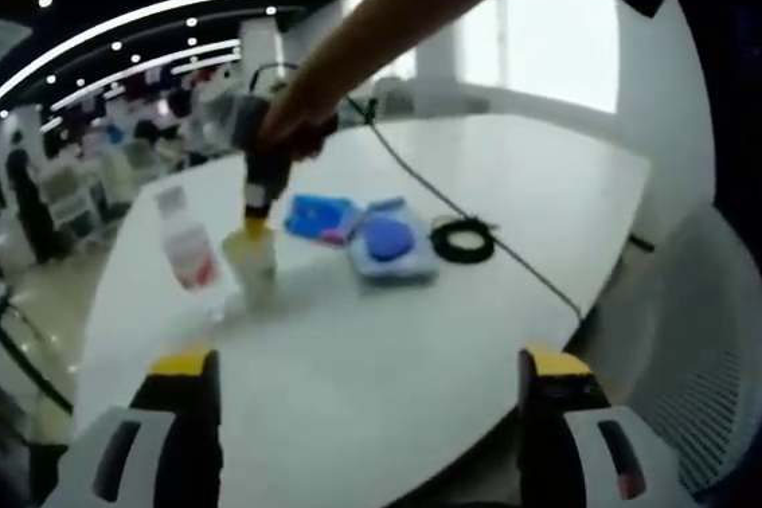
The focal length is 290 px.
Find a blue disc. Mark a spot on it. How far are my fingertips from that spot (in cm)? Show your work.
Where the fingertips would meet: pixel (359, 344), depth ≈ 12.4 cm
Blue disc: pixel (387, 235), depth ≈ 44.6 cm
Forward = object depth - fingertip depth = 44.6 - 12.4 = 32.2 cm
Right of the fingertips ≈ 3.7 cm
Down from the fingertips ≈ -4.8 cm
Distance = √(forward² + right² + down²) = √(32.2² + 3.7² + (-4.8)²) = 32.8 cm
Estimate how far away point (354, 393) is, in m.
0.238
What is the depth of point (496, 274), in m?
0.370
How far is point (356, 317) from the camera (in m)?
0.323
